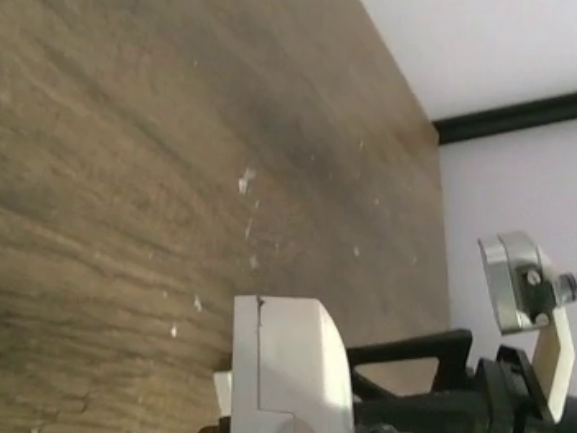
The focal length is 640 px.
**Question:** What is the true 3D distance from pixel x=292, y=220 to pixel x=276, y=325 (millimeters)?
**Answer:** Approximately 330 mm.

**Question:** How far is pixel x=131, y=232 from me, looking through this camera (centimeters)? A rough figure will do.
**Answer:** Approximately 27 cm.

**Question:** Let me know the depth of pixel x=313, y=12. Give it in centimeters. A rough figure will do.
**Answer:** Approximately 51 cm.

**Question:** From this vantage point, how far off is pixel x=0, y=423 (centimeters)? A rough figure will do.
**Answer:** Approximately 20 cm.

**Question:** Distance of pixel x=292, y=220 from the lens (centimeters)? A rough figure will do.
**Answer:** Approximately 42 cm.

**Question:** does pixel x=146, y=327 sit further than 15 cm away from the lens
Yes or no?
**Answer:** Yes.

